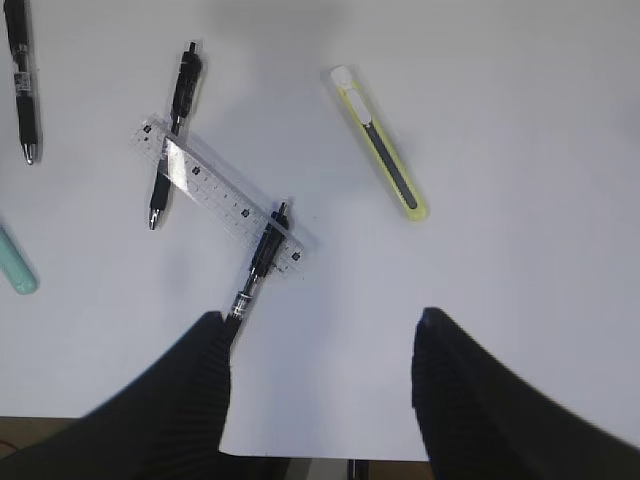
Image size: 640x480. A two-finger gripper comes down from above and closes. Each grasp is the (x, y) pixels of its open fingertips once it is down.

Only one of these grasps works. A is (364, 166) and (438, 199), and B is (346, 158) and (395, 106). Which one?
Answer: B

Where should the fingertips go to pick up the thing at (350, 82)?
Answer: [[358, 151], [397, 130]]

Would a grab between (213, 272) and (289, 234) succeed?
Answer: No

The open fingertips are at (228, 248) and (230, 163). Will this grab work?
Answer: No

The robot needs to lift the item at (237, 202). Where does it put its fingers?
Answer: [[192, 216], [224, 155]]

